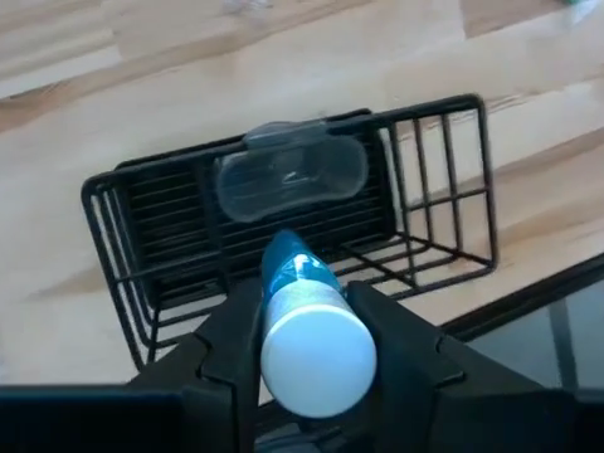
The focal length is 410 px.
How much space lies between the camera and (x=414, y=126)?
270 mm

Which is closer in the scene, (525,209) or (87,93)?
(87,93)

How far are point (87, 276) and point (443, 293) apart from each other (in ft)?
0.784

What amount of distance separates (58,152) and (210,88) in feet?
0.299

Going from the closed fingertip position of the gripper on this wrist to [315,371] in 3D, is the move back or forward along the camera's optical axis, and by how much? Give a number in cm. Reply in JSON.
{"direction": "back", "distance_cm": 3.1}

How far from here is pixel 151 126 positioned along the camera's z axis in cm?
22.3

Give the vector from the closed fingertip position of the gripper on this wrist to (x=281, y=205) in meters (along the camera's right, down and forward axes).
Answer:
(-0.008, -0.028, 0.051)

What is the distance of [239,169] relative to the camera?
0.495ft

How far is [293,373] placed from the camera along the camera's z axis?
7.8cm

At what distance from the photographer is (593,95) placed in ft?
1.035

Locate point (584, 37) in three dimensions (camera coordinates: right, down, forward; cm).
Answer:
(19.8, -13.3, 30.5)

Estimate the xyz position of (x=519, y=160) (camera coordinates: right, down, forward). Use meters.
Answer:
(0.154, -0.047, 0.305)

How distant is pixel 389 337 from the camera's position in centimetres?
7.3

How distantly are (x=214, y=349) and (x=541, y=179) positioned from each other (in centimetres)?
31.7

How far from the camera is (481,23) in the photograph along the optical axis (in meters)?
0.277

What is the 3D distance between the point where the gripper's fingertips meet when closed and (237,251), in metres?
0.136

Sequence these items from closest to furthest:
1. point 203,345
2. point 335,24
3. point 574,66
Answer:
point 203,345 → point 335,24 → point 574,66

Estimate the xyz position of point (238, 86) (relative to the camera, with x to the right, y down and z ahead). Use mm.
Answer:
(-37, -81, 234)

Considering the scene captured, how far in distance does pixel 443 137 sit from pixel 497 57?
0.066 meters

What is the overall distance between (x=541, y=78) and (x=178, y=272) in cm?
28.0

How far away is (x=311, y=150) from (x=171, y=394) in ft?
0.437

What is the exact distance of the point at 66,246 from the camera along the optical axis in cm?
21.7

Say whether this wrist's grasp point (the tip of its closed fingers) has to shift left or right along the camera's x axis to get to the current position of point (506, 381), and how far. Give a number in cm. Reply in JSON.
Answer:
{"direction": "right", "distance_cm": 2.9}

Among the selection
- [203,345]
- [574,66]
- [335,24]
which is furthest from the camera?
[574,66]

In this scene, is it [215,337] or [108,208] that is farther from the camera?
[108,208]

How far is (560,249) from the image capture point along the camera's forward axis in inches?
13.00
